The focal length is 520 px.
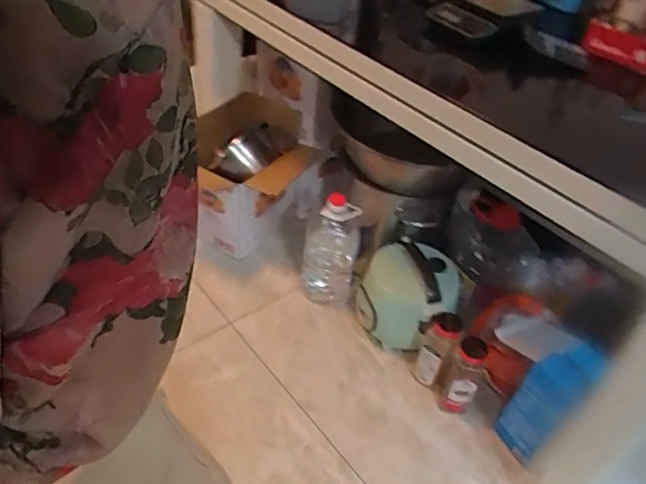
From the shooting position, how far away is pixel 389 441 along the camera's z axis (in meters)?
1.193

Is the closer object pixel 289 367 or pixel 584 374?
pixel 584 374

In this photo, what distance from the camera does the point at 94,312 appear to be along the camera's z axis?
0.711ft

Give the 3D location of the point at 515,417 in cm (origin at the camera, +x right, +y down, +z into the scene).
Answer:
(42.7, 38.9, 113.4)

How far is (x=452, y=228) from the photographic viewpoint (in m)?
1.385

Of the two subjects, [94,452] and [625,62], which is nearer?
[94,452]

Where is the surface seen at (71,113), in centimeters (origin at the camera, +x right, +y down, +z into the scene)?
(-7.8, -4.0, 16.1)

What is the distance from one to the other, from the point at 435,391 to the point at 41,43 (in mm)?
1273

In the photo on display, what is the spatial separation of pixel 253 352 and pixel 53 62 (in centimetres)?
123.4

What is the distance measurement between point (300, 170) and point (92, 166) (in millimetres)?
1340

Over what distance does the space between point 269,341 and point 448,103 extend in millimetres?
792

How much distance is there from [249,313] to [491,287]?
0.650 metres

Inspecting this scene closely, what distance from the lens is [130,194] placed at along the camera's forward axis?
0.636 ft

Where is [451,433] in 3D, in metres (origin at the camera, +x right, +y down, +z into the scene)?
(0.306, 0.453, 1.214)

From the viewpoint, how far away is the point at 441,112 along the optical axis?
0.871 m

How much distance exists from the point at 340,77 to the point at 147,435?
2.428 feet

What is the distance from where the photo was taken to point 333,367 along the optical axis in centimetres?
132.4

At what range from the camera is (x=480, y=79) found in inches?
51.20

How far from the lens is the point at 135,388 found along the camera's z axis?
0.291 m

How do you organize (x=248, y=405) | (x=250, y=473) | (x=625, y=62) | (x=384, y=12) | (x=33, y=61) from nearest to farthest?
(x=33, y=61) < (x=625, y=62) < (x=250, y=473) < (x=248, y=405) < (x=384, y=12)

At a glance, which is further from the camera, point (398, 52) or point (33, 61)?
point (398, 52)

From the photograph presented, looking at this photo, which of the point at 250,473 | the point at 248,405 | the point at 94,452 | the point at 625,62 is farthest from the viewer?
the point at 248,405

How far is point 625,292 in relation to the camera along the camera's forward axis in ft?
4.081
